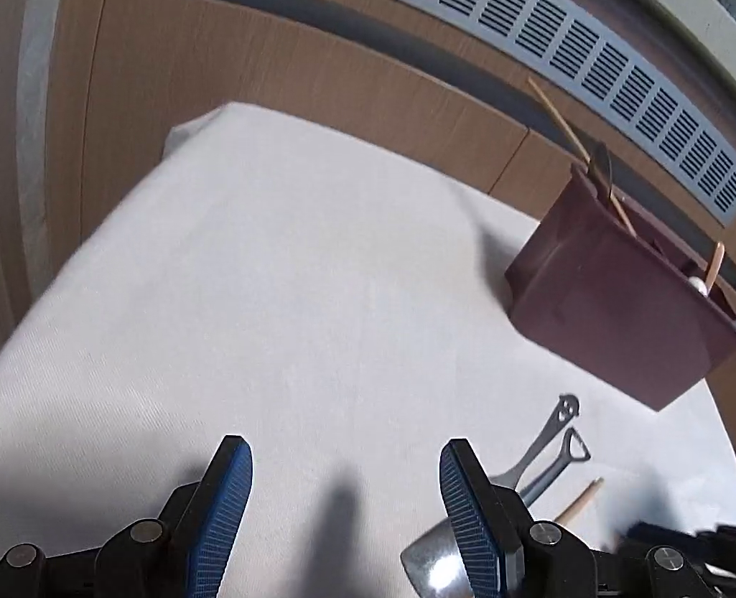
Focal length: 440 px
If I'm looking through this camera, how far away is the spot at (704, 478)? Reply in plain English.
In this image, the depth of the spot at (704, 478) is roughly 0.276 meters.
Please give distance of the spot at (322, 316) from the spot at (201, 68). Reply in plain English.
The real-world distance between the spot at (322, 316) and the spot at (201, 68) is approximately 0.303 meters.
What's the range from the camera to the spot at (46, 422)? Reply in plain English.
From the lens, the spot at (46, 422) is about 0.126 meters away.
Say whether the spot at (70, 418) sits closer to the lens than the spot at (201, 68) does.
yes
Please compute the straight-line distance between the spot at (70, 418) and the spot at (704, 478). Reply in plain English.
In the real scene, the spot at (70, 418) and the spot at (704, 478) are separated by 0.442 meters, point to point.
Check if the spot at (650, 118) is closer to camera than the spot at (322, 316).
no
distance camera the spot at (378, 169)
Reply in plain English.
From where the picture was taken, the spot at (378, 169) is about 0.375 meters away.
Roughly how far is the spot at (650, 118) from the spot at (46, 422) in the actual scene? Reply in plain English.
The segment joining the spot at (650, 118) and the spot at (46, 422) has a length of 0.516 meters.
